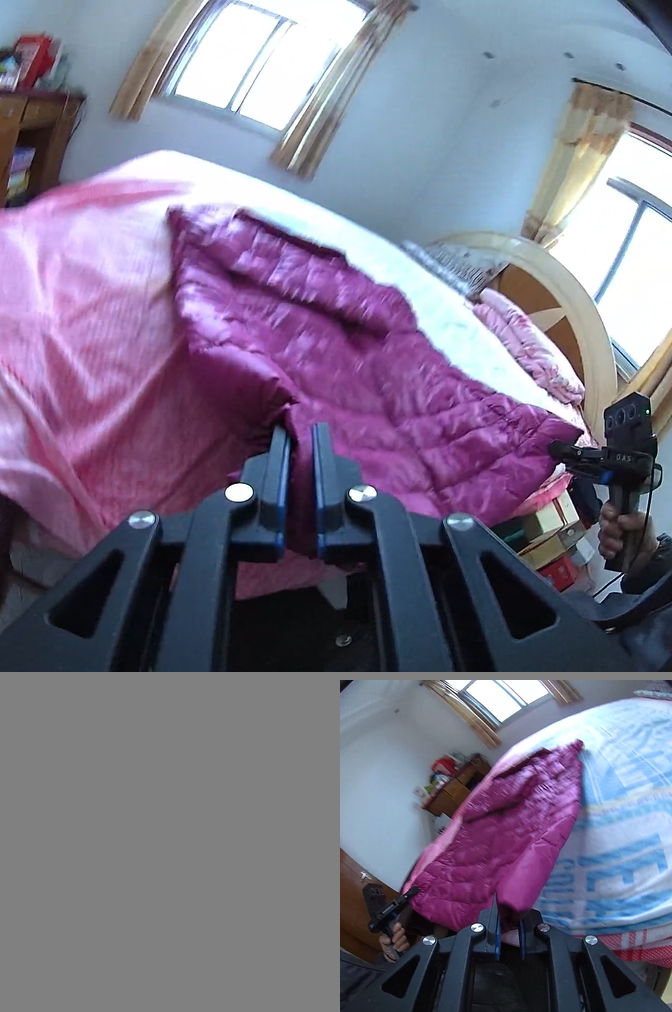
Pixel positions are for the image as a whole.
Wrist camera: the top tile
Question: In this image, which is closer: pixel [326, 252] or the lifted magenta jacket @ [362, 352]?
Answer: The lifted magenta jacket @ [362, 352].

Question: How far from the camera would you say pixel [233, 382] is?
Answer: 14 centimetres.

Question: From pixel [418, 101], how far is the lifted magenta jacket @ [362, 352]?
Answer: 271 centimetres.

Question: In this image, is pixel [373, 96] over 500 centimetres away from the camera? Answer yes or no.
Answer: No.

